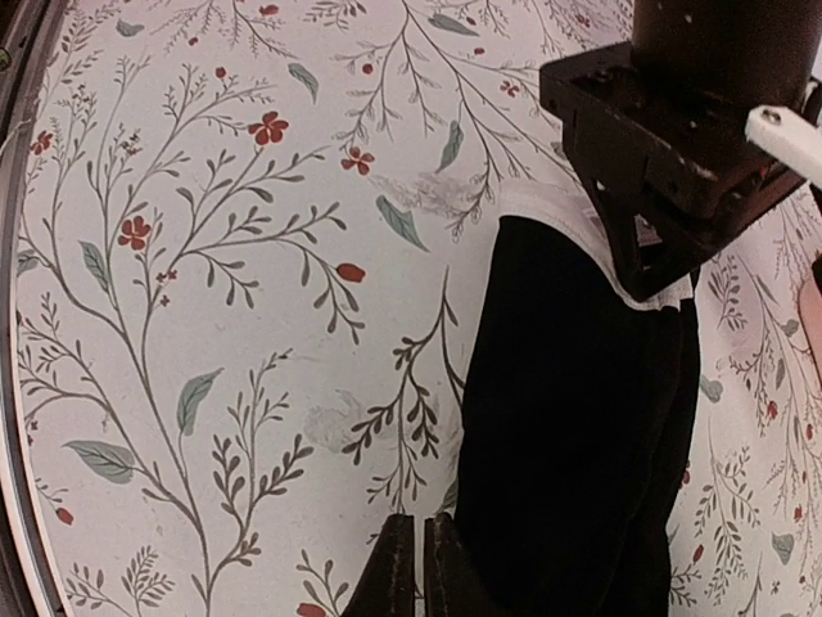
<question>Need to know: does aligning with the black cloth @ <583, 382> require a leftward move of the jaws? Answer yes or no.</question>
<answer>no</answer>
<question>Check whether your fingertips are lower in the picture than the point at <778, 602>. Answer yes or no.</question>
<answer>no</answer>
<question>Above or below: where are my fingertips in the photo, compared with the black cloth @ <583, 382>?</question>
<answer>below</answer>
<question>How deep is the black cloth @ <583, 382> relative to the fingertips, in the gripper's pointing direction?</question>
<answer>approx. 0.064 m</answer>
